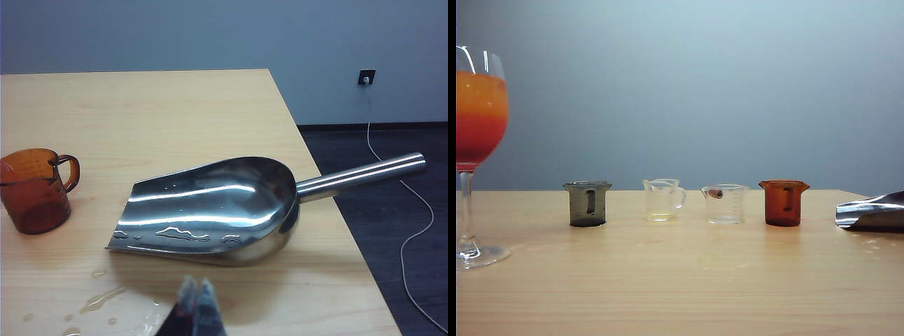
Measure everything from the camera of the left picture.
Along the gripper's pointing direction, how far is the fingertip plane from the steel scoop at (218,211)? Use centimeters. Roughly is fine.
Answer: 17 centimeters
